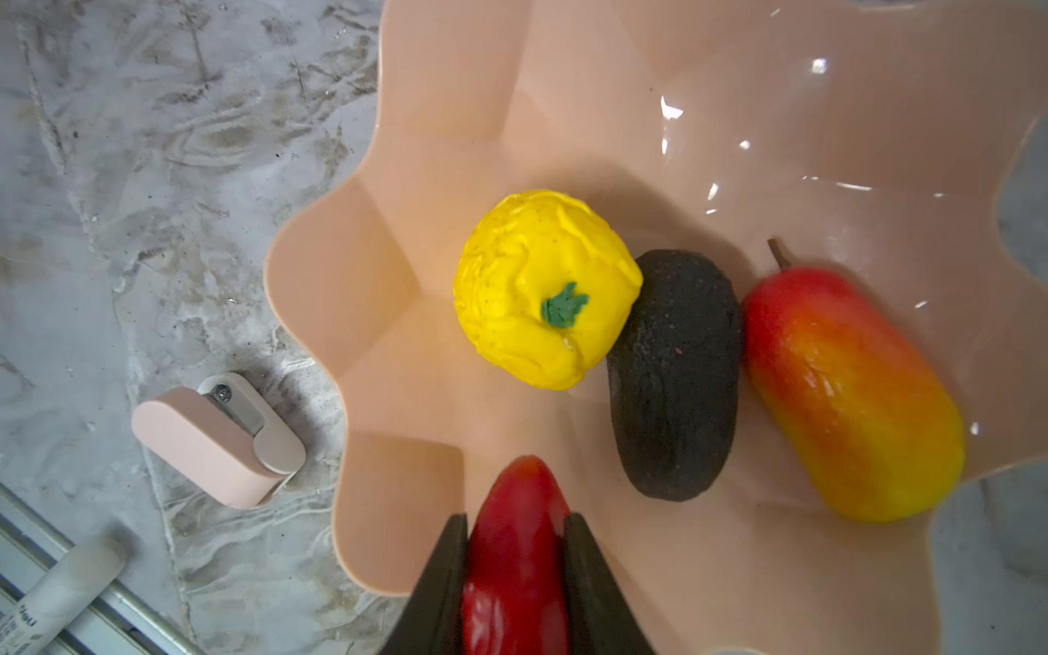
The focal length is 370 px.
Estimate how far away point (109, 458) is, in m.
0.207
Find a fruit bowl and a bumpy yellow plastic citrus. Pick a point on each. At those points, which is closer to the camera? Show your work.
Fruit bowl: pixel (831, 126), depth ≈ 13.2 cm
Bumpy yellow plastic citrus: pixel (540, 244), depth ≈ 10.8 cm
Compare the depths: 10.8 < 13.2
Closer: bumpy yellow plastic citrus
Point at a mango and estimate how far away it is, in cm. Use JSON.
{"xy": [857, 399], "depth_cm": 11.4}
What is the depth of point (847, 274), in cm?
14.4
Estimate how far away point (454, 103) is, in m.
0.136
